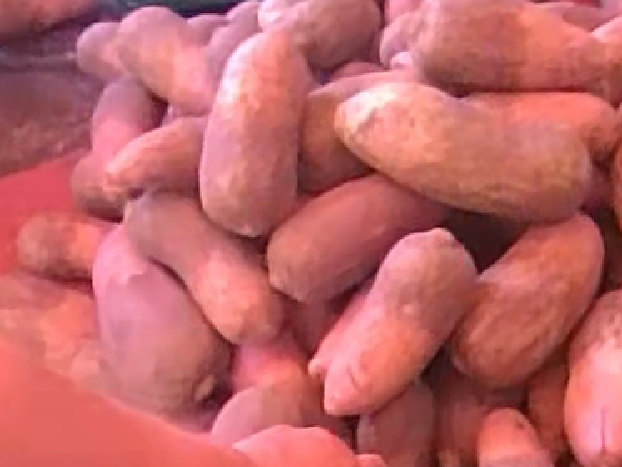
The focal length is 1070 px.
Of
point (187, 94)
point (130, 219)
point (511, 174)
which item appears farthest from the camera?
point (187, 94)

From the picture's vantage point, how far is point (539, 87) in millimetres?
826

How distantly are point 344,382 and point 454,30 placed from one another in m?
0.281

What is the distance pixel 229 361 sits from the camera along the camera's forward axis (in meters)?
0.812

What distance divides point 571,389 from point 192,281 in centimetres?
28.7

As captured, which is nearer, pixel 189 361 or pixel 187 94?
pixel 189 361

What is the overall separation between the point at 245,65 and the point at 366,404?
25.6cm

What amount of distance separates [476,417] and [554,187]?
0.593ft

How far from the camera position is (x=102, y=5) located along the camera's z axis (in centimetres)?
131.0

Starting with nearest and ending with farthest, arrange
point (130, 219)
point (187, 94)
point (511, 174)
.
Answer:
point (511, 174) → point (130, 219) → point (187, 94)

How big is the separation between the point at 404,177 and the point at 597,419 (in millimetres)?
218

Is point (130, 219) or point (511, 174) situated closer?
point (511, 174)

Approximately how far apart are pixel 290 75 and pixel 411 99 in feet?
0.293

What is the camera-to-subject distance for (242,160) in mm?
781

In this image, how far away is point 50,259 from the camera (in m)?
1.027

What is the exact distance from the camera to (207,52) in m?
0.967

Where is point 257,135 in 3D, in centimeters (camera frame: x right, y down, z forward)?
(-3.7, -7.1, 77.9)

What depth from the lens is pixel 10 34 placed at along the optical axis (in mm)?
1310

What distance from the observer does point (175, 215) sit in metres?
0.844

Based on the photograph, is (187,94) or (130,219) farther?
(187,94)

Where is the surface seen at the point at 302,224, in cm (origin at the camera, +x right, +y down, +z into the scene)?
(-0.5, -0.7, 77.5)

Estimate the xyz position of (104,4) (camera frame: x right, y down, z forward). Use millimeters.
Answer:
(-244, -275, 1309)

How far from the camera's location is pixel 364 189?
0.805m
